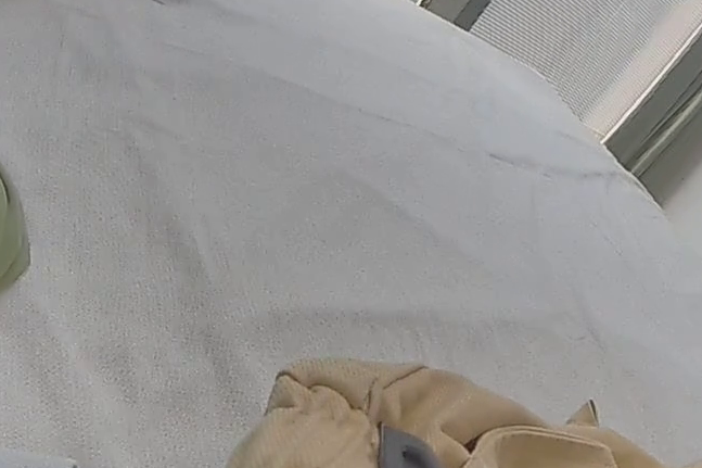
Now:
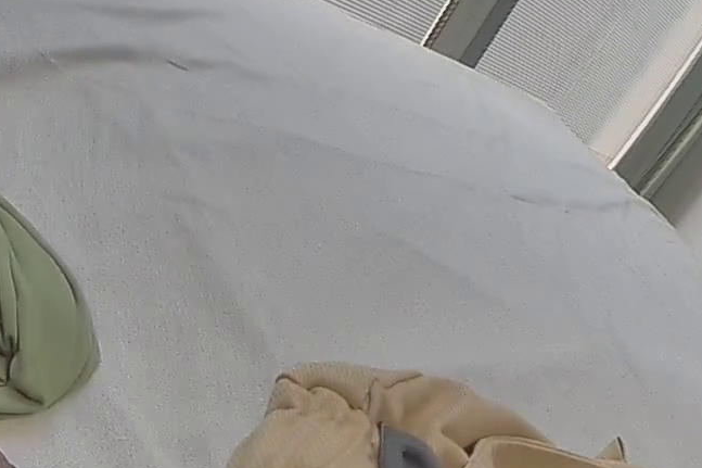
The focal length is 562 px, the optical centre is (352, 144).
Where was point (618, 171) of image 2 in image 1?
[609, 145]
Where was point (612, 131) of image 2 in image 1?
[606, 107]
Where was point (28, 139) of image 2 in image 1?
out of view
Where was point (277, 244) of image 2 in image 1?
[230, 173]
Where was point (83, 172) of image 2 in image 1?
[39, 88]
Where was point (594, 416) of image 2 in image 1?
[550, 372]
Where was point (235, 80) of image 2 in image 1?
[212, 18]
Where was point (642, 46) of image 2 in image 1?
[642, 23]
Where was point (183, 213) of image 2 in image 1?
[137, 135]
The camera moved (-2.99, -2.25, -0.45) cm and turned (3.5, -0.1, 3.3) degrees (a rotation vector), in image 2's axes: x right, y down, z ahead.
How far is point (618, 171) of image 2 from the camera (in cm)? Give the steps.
In image 1: (609, 145)
Lens distortion: too large to triangulate
Depth ≈ 199.0 cm
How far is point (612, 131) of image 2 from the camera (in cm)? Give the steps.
In image 1: (606, 107)
Lens distortion: too large to triangulate
Depth ≈ 202.9 cm
